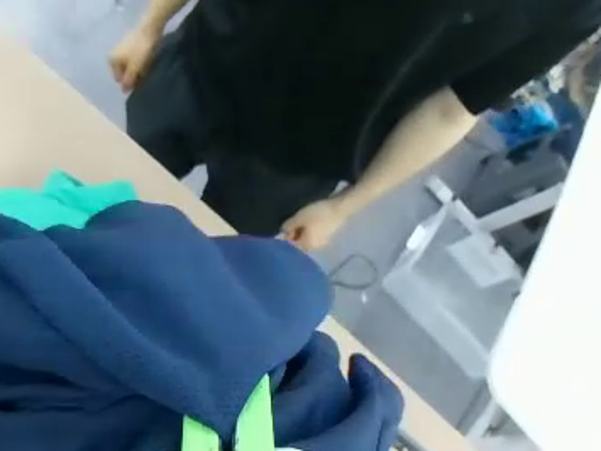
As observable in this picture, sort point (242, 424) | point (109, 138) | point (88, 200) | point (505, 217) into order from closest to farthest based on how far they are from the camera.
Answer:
point (242, 424)
point (88, 200)
point (109, 138)
point (505, 217)

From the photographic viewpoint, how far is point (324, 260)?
1.878 m

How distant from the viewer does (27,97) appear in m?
0.666

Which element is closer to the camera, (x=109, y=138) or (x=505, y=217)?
(x=109, y=138)

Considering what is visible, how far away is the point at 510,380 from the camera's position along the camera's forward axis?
0.885 metres

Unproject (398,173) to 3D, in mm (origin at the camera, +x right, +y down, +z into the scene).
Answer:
(135, -72, 840)

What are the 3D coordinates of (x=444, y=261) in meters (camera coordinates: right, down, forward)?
(0.499, 0.120, 2.104)

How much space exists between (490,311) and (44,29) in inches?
68.92

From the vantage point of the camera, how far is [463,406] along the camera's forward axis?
1968 millimetres

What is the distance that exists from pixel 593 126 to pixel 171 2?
37.34 inches

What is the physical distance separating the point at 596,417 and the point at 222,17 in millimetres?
885

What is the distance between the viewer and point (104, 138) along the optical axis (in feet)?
2.286

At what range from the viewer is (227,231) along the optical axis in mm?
738

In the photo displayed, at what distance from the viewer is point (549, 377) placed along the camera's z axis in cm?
93.6

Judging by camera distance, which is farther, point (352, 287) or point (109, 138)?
point (352, 287)

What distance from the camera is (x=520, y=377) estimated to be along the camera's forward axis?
901mm

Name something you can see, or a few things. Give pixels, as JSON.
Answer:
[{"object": "dark navy fleecy garment", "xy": [95, 319]}]

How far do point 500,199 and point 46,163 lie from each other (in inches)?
73.35
